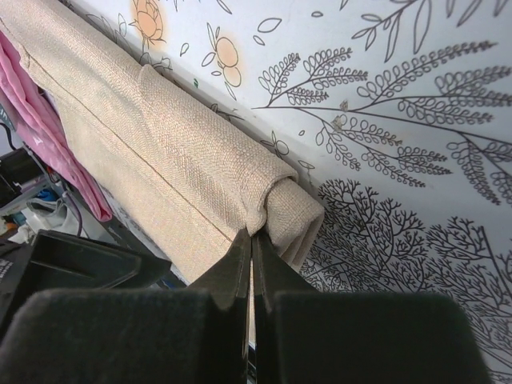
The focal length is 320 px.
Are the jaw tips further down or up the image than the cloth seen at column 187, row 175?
Down.
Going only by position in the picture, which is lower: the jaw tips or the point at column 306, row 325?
The point at column 306, row 325.
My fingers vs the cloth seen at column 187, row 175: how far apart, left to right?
Left by 30 mm.
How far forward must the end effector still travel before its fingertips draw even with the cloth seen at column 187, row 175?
18 mm.
